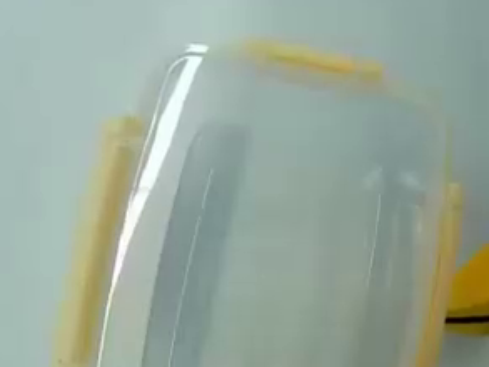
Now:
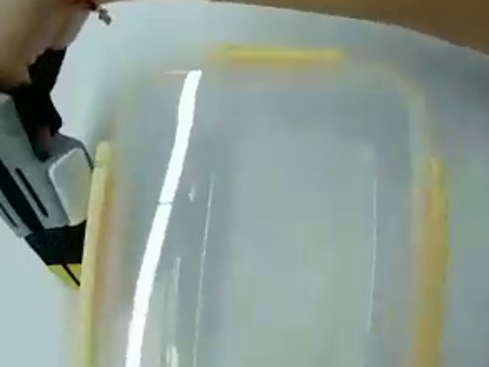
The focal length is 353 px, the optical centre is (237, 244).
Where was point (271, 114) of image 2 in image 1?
[295, 116]
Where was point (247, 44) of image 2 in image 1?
[278, 40]
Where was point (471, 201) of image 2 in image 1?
[473, 230]
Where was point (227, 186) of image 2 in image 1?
[243, 182]
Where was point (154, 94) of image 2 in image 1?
[175, 75]
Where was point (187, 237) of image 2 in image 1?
[195, 230]
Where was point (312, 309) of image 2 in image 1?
[314, 316]
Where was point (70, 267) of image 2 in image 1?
moved
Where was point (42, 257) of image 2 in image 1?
moved
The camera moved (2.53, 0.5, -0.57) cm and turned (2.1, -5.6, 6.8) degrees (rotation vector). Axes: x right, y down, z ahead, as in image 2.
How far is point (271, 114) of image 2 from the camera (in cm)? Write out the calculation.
Match in image 1: (295, 116)
Lens distortion: too large to triangulate
Estimated depth ≈ 21.0 cm
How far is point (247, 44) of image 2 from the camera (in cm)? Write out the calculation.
Match in image 1: (278, 40)
Lens distortion: too large to triangulate
Estimated depth ≈ 21.8 cm
